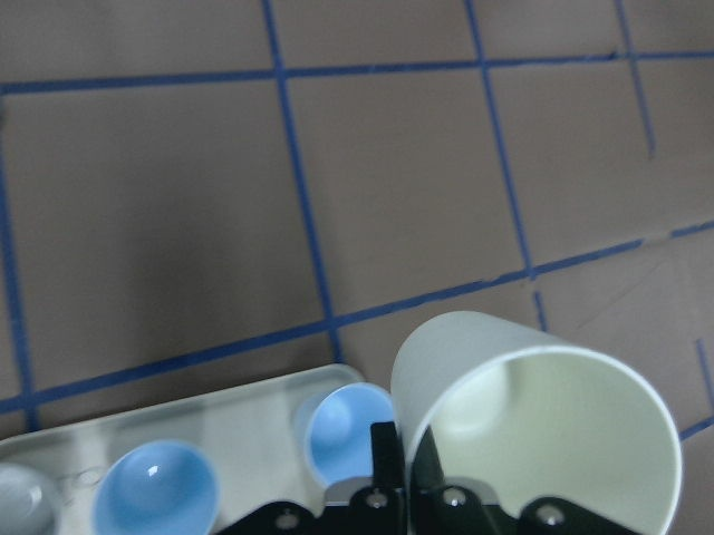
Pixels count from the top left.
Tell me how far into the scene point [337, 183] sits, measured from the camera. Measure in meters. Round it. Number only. 0.50
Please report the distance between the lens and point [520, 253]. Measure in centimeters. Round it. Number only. 58
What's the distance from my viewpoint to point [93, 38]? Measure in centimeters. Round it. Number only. 44
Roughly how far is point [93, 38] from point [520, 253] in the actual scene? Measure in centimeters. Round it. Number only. 46
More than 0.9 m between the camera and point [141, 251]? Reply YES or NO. NO
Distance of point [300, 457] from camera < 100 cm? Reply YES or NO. YES
